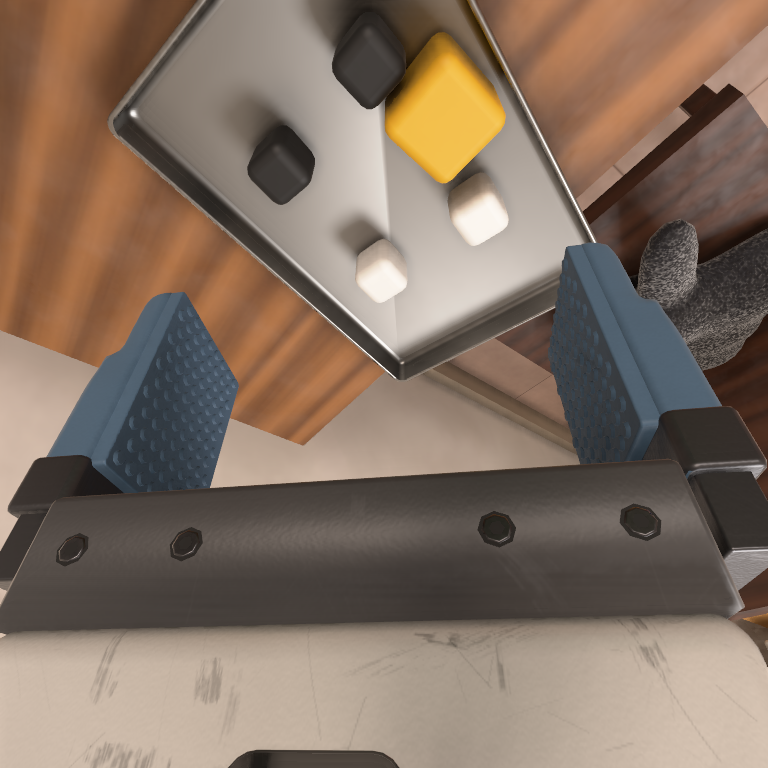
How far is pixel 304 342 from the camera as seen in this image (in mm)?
485

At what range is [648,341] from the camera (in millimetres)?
86

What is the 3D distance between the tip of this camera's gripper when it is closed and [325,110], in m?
0.252

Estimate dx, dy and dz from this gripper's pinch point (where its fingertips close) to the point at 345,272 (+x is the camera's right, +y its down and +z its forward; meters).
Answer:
(-0.032, -0.082, 0.284)

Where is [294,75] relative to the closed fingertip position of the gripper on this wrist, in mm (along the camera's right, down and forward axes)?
(-55, -181, 170)

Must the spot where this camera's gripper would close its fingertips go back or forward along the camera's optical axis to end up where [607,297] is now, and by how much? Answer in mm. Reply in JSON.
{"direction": "back", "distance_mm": 34}

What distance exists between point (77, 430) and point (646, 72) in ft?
1.220

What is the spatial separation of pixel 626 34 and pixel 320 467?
0.995m

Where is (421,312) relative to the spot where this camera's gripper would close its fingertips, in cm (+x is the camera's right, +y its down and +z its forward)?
(3.7, -5.2, 31.7)

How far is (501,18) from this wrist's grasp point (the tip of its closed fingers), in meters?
0.261

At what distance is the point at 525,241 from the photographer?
1.276 feet

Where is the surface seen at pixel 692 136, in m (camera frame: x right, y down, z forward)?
(0.412, -0.331, 0.628)

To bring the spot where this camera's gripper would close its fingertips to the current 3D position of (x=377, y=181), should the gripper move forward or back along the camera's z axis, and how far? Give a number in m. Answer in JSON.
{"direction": "forward", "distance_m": 0.222}

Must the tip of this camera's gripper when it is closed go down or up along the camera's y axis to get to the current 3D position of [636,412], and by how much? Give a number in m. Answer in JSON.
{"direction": "down", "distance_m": 0.021}

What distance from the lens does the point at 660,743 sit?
45 mm

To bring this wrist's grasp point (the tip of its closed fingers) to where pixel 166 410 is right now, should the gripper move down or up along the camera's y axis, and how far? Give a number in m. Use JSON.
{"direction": "down", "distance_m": 0.022}

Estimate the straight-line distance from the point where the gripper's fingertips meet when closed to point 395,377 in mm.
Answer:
350

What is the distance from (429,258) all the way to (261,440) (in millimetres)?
783

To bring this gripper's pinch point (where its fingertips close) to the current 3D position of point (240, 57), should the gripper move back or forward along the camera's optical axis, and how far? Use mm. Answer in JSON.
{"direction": "forward", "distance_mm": 163}

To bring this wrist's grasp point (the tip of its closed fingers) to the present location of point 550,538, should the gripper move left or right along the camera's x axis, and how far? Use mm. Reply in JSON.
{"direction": "right", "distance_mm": 23}
